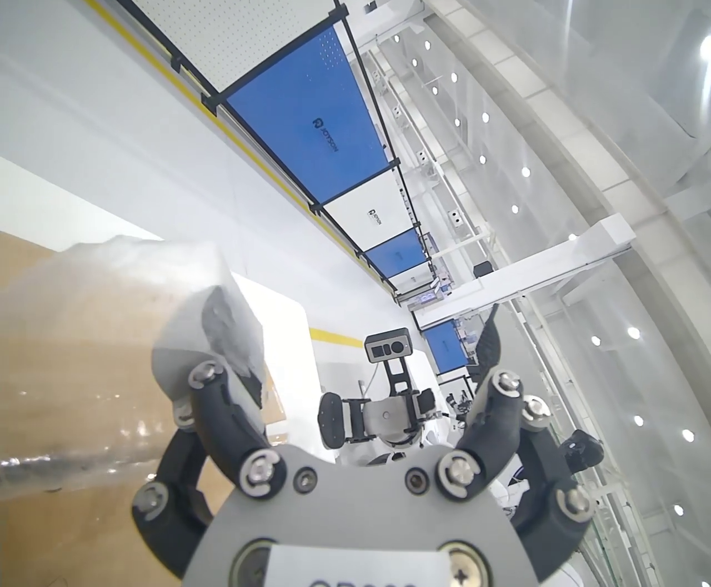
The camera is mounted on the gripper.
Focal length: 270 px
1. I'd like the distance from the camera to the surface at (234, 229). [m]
1.676 m
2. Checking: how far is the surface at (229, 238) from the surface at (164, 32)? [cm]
134.0 cm
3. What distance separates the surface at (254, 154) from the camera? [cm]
237.5 cm
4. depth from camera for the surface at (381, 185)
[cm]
330.5 cm
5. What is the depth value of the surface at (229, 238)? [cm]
158.7 cm
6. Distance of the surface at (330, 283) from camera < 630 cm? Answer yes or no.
yes
